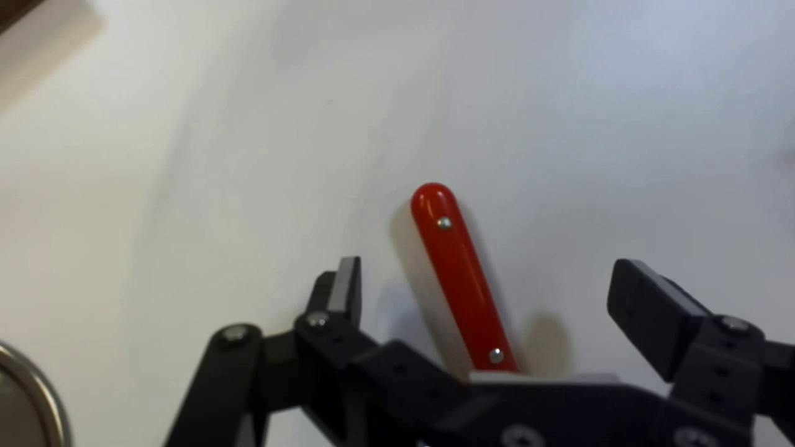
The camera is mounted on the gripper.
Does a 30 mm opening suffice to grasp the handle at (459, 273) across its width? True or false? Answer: true
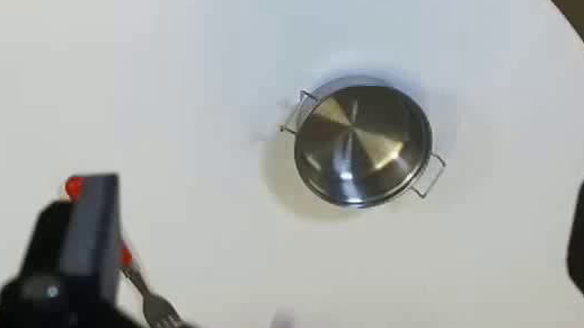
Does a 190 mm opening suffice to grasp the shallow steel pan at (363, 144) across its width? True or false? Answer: true
